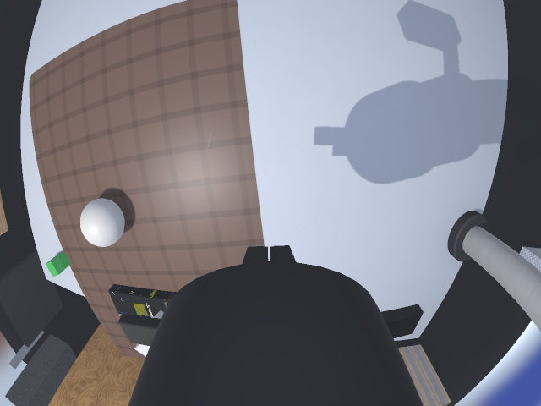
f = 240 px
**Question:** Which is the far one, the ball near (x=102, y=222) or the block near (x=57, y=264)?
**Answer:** The block

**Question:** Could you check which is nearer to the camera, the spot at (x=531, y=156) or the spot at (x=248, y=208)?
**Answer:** The spot at (x=248, y=208)

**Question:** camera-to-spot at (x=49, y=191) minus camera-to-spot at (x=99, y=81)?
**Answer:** 5.0 centimeters

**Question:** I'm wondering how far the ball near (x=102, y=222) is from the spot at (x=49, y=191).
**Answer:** 18.8 centimeters

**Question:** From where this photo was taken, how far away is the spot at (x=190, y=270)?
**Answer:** 33.3 centimeters

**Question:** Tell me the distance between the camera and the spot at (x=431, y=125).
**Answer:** 26.5 centimeters

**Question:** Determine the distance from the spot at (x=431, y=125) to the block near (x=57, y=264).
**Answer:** 64.9 centimeters

